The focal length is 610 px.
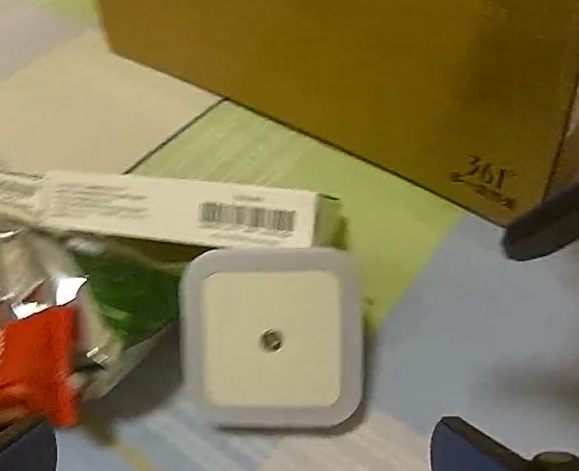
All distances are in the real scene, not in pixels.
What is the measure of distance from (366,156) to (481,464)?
0.795ft

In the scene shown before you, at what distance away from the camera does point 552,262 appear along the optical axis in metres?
0.28

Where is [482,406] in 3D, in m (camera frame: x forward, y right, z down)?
(0.233, 0.079, 0.068)

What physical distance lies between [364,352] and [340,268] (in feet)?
0.19

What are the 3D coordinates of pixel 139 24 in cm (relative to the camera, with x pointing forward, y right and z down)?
(39.9, -10.1, -14.7)

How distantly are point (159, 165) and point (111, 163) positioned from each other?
0.100 ft

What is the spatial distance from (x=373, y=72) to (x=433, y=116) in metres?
0.04

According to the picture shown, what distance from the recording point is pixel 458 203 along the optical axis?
31.2cm

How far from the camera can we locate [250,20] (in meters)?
0.33

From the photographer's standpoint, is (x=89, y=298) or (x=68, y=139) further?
(x=68, y=139)

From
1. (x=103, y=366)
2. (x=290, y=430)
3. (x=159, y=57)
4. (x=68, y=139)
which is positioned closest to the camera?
(x=103, y=366)

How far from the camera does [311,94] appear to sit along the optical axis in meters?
0.34

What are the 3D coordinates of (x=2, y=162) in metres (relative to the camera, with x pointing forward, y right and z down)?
(0.361, -0.182, -0.049)

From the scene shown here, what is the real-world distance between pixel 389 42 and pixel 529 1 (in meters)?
0.08

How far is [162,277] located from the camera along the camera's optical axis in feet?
0.79

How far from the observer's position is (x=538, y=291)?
0.27 m

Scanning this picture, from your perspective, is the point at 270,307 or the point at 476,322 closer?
the point at 270,307

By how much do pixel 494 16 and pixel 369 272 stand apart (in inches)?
5.08

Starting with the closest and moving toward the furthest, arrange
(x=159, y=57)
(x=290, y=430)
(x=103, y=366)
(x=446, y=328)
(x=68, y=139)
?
(x=103, y=366)
(x=290, y=430)
(x=446, y=328)
(x=68, y=139)
(x=159, y=57)

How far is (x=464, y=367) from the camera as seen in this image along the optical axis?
247mm

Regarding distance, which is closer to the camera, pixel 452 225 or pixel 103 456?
pixel 103 456

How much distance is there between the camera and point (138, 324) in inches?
8.80

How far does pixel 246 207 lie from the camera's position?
0.761 feet
